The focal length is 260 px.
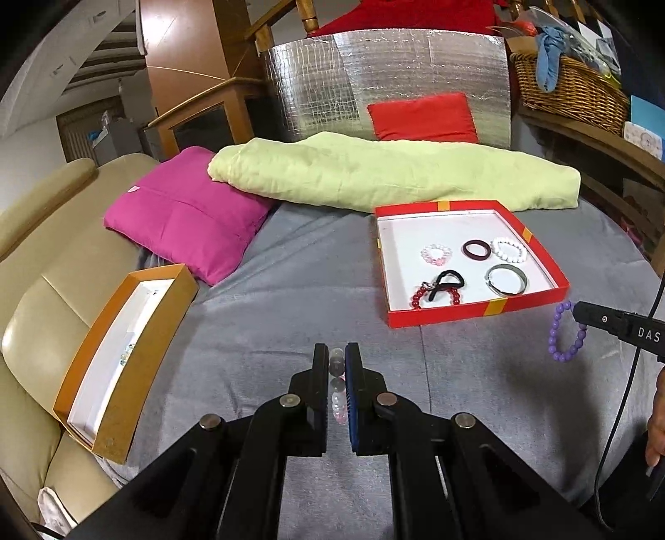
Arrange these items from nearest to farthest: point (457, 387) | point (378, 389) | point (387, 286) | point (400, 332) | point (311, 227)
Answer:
point (378, 389) < point (457, 387) < point (400, 332) < point (387, 286) < point (311, 227)

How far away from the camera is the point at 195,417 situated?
251 mm

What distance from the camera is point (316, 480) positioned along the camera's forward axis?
7.36 inches

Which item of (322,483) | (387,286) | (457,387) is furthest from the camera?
(387,286)

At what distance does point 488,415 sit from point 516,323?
0.413ft

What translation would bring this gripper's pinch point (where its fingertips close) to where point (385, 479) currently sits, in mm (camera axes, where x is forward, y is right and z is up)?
(45, 48, -140)

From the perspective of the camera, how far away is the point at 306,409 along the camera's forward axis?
7.4 centimetres

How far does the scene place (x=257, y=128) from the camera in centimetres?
84.5

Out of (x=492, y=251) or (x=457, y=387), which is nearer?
(x=457, y=387)

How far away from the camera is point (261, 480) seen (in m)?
0.042

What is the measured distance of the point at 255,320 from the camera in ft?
1.149

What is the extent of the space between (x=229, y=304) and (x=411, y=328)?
10.93 inches

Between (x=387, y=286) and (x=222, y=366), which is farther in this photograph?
(x=387, y=286)

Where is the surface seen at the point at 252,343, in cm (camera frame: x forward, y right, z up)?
(31.8, -10.4, -7.7)

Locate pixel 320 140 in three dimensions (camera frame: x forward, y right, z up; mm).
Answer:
(684, -36, 439)

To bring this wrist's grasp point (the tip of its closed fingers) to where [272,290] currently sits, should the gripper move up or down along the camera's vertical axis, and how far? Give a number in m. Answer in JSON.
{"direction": "up", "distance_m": 0.026}

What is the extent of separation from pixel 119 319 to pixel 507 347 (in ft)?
2.056

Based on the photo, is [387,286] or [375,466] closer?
[375,466]

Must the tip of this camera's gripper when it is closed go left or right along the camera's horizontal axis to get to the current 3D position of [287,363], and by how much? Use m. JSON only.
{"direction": "left", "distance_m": 0.052}

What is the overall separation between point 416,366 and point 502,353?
10.3cm

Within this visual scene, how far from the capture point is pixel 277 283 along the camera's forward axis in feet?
1.297

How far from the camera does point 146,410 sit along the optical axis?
0.265m

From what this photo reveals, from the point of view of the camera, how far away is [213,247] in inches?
17.58

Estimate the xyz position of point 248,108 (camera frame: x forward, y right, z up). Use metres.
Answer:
(0.767, -0.320, 0.678)

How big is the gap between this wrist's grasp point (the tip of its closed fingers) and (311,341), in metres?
0.179

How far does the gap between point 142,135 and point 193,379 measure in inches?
184.64

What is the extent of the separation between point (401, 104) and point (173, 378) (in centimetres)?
108.5
